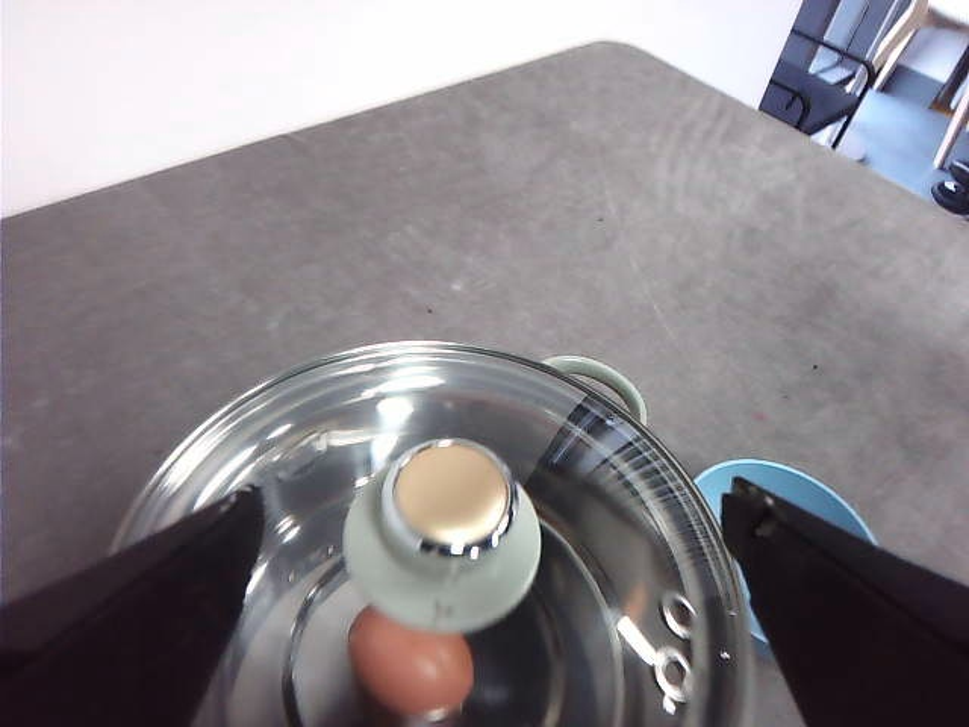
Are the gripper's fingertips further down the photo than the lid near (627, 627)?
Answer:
no
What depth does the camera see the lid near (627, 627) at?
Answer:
roughly 0.322 metres
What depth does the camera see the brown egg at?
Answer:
roughly 0.296 metres
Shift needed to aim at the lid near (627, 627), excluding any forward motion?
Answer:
right: 0.062 metres, down: 0.156 metres
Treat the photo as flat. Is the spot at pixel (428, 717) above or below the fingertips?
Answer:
below
